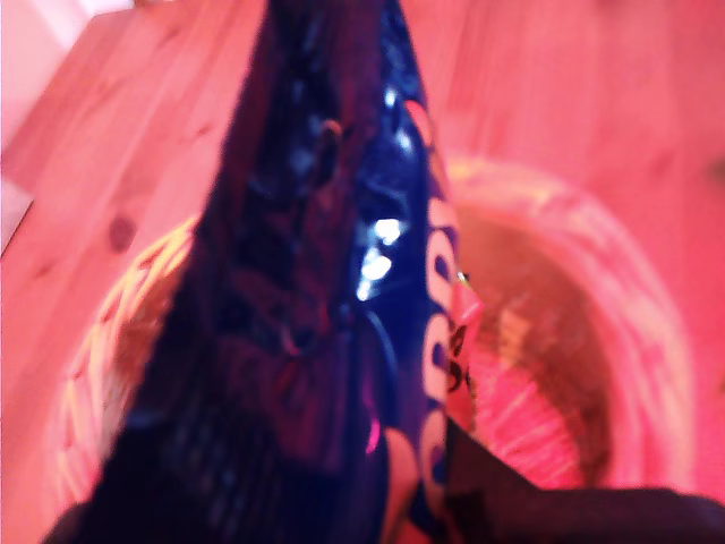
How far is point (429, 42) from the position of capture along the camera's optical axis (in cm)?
39.4

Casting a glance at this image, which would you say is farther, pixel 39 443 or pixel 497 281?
pixel 39 443

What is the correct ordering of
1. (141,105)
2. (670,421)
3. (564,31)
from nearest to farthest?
(670,421) < (564,31) < (141,105)

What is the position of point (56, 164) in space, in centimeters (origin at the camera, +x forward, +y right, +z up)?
(47.4, -28.9, 10.4)

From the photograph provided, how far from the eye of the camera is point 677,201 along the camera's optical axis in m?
0.275

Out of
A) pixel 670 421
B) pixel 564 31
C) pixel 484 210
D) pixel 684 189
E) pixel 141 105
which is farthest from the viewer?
pixel 141 105

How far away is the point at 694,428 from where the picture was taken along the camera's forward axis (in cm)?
22.5

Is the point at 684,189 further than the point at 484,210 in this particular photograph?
Yes

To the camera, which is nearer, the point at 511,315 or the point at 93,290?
the point at 511,315

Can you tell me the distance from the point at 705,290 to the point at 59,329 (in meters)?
0.407

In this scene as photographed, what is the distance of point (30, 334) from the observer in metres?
0.379

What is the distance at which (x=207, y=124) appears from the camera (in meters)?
0.433

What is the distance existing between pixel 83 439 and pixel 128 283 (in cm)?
6.1

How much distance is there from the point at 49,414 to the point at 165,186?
18.5 centimetres

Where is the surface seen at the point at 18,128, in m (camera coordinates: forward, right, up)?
(0.527, -0.361, 0.154)

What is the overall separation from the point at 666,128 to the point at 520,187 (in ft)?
0.601

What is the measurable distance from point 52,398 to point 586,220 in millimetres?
348

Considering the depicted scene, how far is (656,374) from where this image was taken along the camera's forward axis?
137mm

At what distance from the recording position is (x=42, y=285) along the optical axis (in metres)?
0.401

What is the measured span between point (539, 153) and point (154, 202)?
0.951 ft

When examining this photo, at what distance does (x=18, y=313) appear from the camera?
1.292 ft

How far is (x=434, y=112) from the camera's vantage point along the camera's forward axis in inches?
14.11

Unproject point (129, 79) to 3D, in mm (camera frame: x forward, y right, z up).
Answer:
(503, -235, 194)
